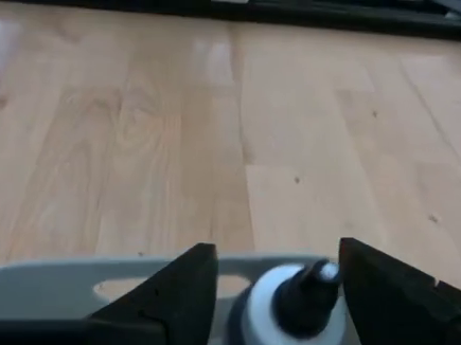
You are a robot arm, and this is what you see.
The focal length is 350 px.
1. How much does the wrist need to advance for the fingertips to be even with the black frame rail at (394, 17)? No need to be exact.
About 14 in, forward only.
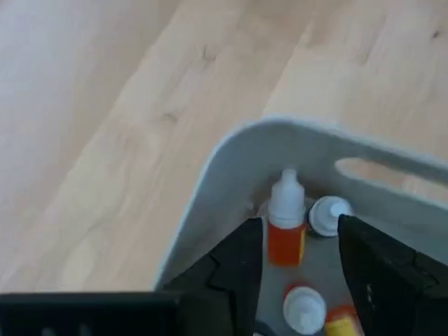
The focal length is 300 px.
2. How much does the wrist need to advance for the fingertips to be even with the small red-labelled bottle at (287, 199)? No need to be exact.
About 1 in, forward only.
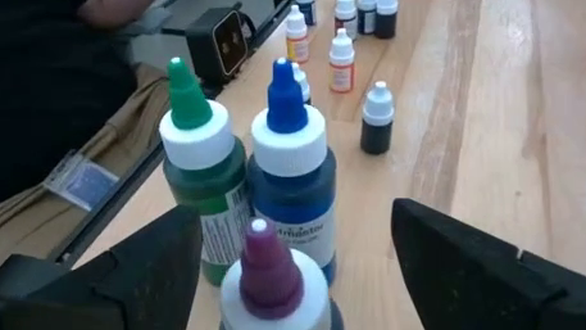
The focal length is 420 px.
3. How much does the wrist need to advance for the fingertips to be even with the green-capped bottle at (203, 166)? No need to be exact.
About 2 in, forward only.
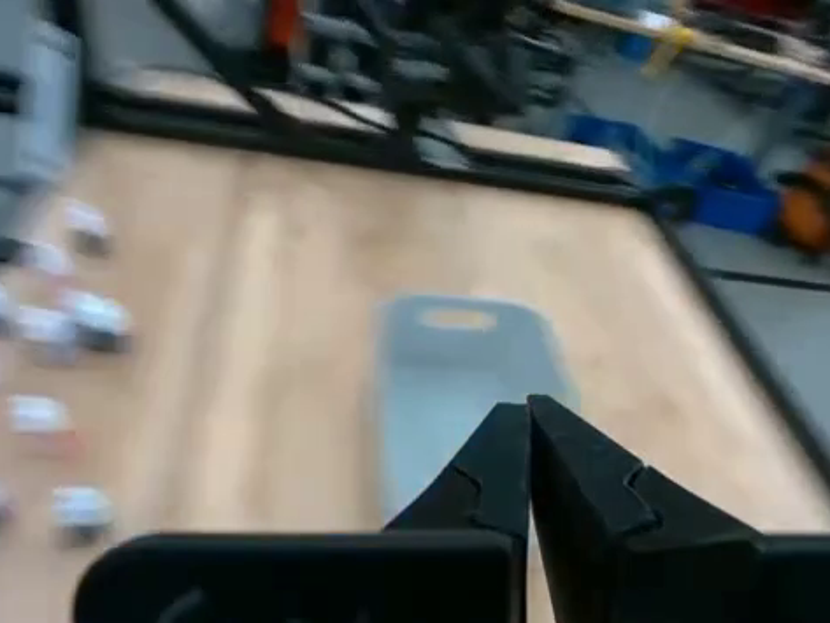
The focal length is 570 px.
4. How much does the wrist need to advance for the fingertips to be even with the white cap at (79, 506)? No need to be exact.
About 6 in, forward only.
